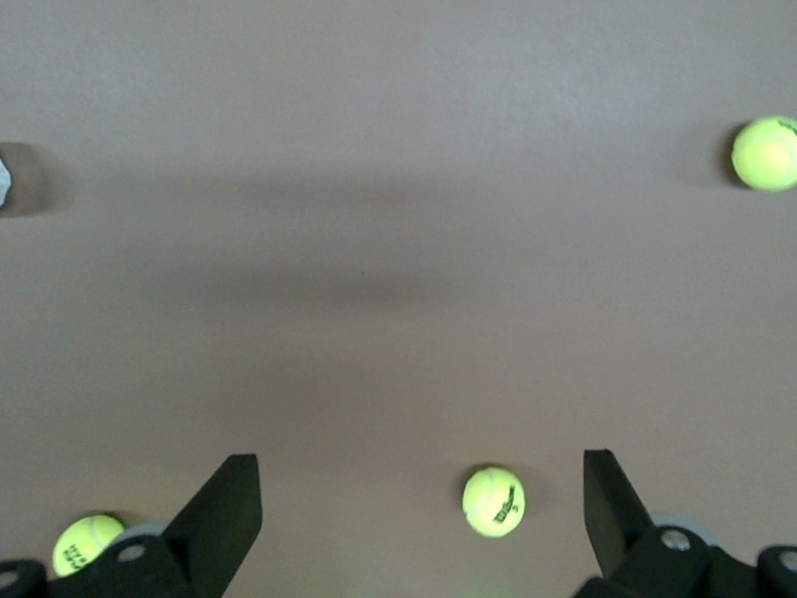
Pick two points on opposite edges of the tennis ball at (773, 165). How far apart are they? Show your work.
Actual span ~ 6.8 cm
Endpoints: (773, 117), (773, 191)
Apparent span = 191 - 117 = 74 px
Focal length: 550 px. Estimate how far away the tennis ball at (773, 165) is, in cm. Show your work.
Depth = focal length * actual span / apparent span = 550 * 6.8 / 74 = 50.5 cm
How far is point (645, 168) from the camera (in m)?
0.550
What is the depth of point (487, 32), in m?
0.521
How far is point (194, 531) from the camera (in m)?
0.114
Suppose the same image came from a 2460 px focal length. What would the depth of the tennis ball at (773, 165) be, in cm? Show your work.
Depth = focal length * actual span / apparent span = 2460 * 6.8 / 74 = 226.1 cm
